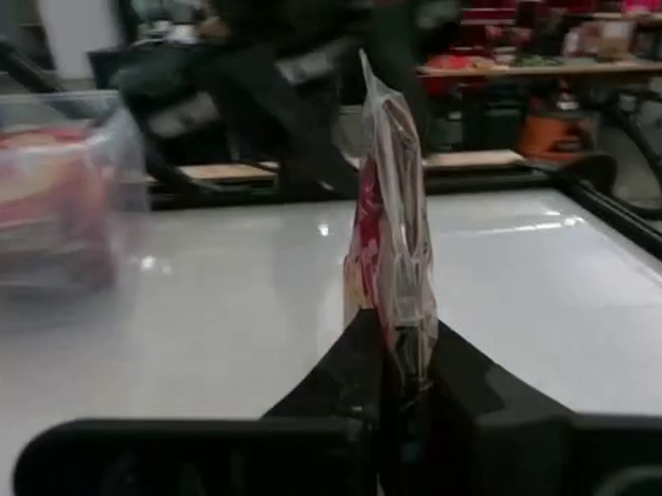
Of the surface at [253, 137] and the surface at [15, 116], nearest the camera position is the surface at [253, 137].
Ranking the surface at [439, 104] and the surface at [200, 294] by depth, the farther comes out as the surface at [439, 104].
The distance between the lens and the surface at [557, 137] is 108.6in.
